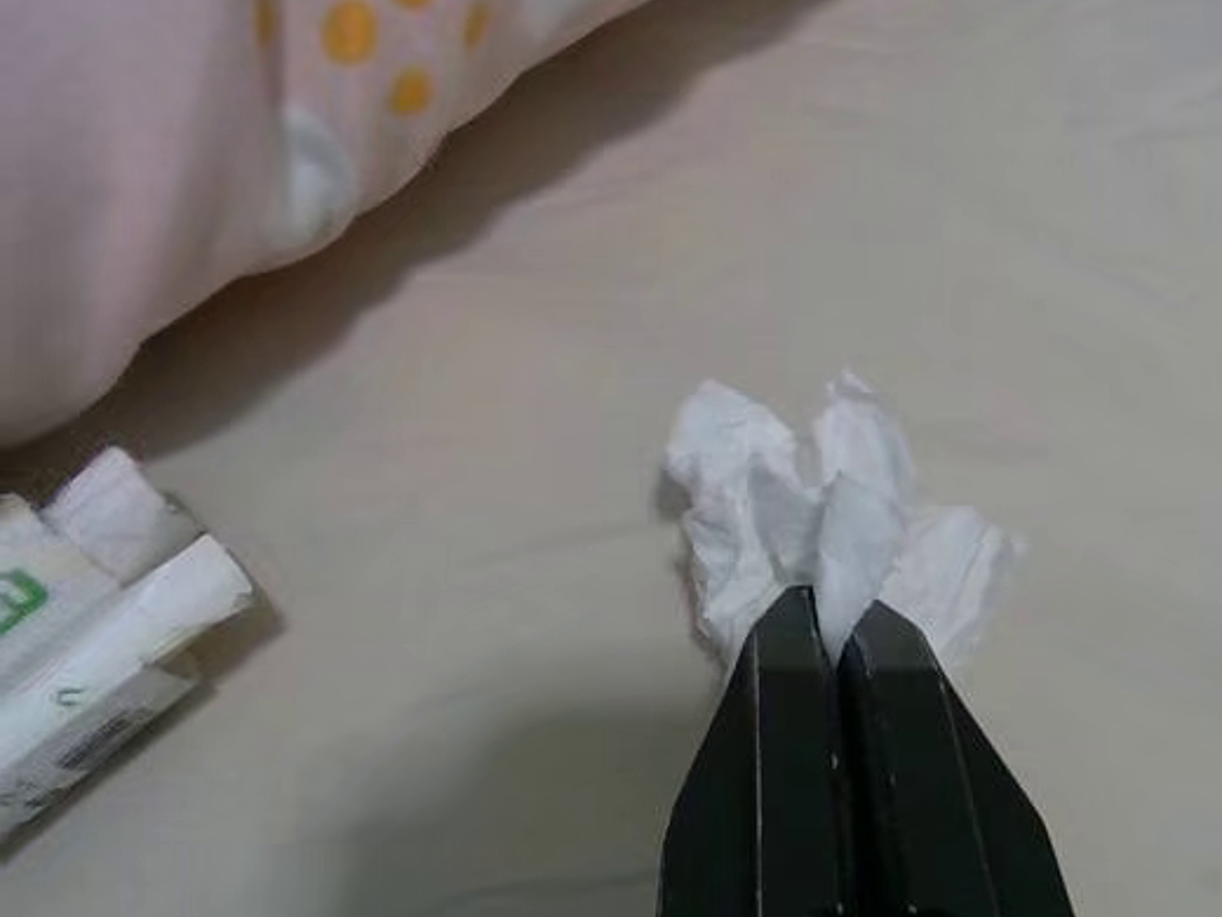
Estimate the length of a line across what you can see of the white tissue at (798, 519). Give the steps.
True size ≈ 3.9 cm
Edge pixels: (684, 518), (982, 521)
Size in pixels = √((982 - 684)² + (521 - 518)²) = 298 px
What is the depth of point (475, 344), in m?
0.150
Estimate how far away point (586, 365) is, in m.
0.149
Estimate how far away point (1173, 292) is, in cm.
16.3
